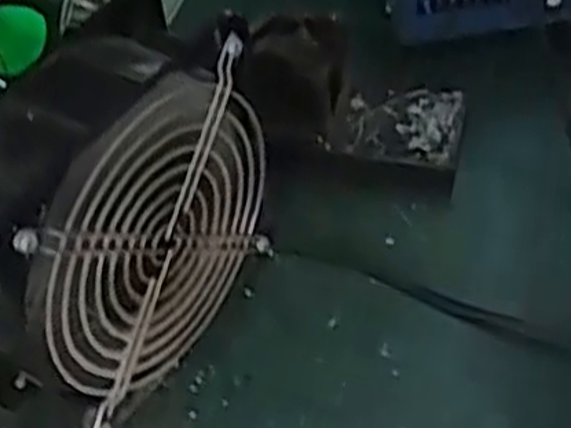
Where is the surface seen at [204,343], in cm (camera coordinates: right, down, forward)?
(-3.6, 5.7, 45.5)

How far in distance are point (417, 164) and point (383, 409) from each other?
0.13 meters

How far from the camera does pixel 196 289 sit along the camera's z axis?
0.43 metres

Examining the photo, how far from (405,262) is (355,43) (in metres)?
0.14

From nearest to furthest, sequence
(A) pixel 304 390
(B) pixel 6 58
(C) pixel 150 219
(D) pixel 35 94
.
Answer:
(D) pixel 35 94, (C) pixel 150 219, (A) pixel 304 390, (B) pixel 6 58

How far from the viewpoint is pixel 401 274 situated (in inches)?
18.76

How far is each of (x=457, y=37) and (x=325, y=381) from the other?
21.2 centimetres

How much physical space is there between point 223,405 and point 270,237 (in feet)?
0.27

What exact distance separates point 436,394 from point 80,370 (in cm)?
15.4

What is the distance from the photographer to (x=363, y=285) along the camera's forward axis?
1.560ft

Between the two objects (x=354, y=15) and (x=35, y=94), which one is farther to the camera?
(x=354, y=15)

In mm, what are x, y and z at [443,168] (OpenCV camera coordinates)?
(78, -22, 504)

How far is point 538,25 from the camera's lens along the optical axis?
0.53 m

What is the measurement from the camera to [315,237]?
0.48 metres

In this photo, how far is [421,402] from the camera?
441 millimetres

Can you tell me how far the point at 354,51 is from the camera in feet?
1.85

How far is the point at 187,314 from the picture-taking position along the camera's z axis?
43.4 cm

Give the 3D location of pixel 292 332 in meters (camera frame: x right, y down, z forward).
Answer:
(0.003, 0.054, 0.467)

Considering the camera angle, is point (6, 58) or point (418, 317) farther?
point (6, 58)

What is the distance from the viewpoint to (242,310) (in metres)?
0.47

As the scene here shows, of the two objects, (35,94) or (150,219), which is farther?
(150,219)

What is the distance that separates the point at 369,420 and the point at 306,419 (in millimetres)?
27

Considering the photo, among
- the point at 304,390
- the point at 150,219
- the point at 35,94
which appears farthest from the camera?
the point at 304,390
